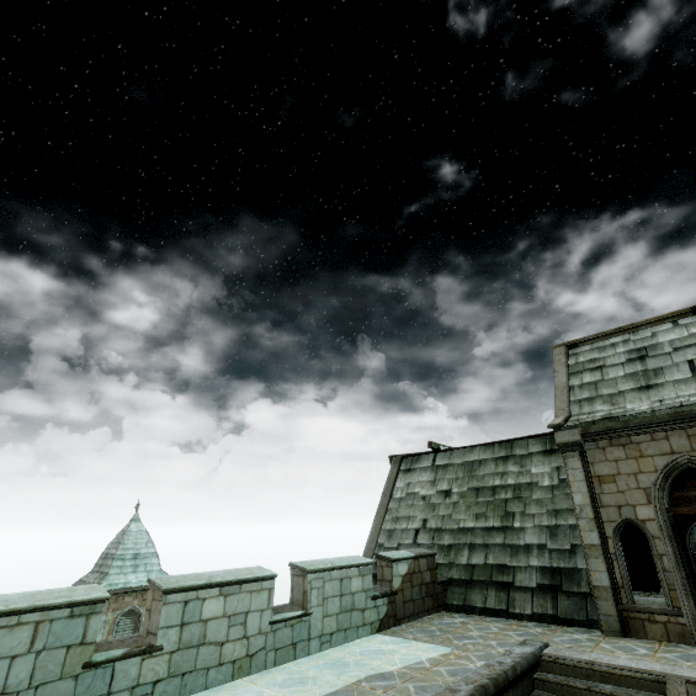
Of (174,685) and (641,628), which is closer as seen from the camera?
(174,685)

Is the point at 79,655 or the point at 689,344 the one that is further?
the point at 689,344

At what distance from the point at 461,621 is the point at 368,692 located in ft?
18.0

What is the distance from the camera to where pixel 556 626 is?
9679mm

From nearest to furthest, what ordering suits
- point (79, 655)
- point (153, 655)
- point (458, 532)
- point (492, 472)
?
point (79, 655) → point (153, 655) → point (458, 532) → point (492, 472)

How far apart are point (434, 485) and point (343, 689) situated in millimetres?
10267

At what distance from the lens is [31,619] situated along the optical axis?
18.2ft

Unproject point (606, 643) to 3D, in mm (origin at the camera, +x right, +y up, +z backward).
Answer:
(5680, -6498, -8166)

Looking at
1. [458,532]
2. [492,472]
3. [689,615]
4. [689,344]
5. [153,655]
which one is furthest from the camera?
[492,472]

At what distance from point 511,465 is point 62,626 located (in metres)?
13.5

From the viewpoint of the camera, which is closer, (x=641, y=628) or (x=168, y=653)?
(x=168, y=653)

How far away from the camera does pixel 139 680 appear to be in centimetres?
618

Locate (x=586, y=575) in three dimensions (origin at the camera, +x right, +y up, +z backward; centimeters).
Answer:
(653, -624, -1023)

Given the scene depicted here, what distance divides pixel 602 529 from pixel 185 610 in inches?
377

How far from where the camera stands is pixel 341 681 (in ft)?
22.4

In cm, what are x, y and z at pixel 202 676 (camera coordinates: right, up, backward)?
(-249, -573, -680)

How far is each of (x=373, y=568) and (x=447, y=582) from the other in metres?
3.34

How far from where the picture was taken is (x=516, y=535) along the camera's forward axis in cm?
1230

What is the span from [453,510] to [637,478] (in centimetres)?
678

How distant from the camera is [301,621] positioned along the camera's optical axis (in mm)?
8425

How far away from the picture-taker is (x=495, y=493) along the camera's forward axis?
45.8 feet

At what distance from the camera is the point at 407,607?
427 inches

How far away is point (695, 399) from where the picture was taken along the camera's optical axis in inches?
351
